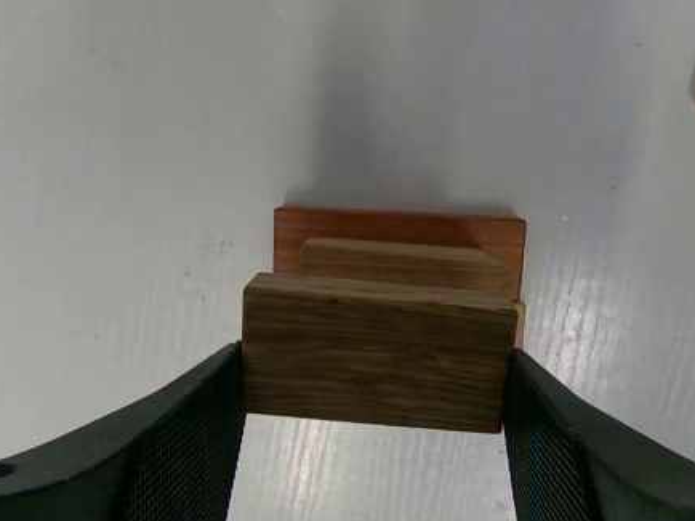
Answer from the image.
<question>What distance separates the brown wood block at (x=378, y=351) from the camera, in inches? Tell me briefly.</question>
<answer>5.4 inches.</answer>
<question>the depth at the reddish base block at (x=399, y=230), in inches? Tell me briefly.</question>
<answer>Approximately 8.8 inches.</answer>
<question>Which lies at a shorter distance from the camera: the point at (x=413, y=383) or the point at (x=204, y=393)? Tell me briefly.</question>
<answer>The point at (x=204, y=393) sits closer.</answer>
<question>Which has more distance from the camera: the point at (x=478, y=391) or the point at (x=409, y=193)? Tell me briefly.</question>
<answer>That's the point at (x=409, y=193).</answer>
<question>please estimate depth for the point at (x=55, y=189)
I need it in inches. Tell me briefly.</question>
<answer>Roughly 9.7 inches.</answer>
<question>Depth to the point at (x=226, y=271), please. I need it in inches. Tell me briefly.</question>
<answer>Close to 9.7 inches.</answer>
